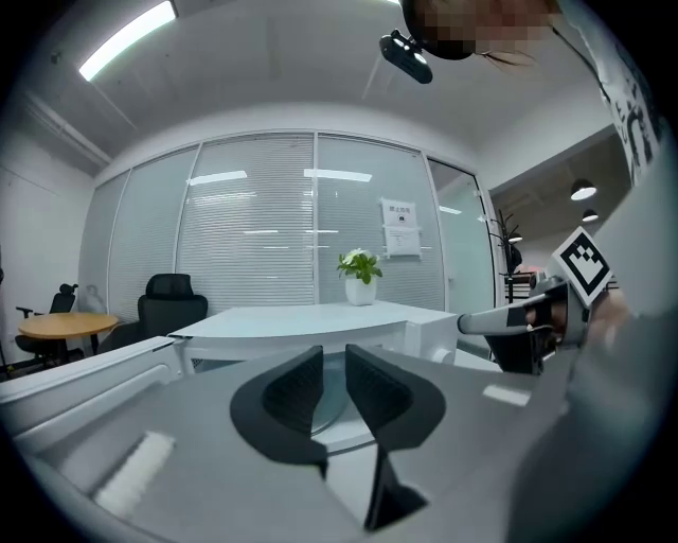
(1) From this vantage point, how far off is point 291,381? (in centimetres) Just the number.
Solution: 7.5
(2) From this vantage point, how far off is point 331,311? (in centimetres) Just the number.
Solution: 35.1
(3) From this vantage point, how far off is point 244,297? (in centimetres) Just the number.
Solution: 98.6
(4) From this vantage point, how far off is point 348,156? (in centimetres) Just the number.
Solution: 122.9
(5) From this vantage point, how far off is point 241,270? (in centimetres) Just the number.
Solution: 100.0
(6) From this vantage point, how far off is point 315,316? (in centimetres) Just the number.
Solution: 29.9
